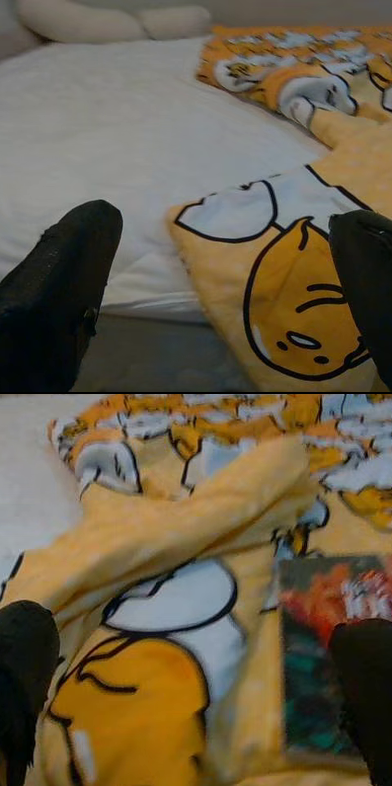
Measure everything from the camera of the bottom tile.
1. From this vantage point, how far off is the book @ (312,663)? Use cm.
It's about 29.7 cm away.
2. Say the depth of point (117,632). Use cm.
Looks like 30.2 cm.
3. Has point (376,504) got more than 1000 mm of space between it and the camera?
No.
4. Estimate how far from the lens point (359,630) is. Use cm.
9.6 cm.
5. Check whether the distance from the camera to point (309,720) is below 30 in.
Yes.
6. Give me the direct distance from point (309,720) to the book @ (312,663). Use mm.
The distance is about 45 mm.
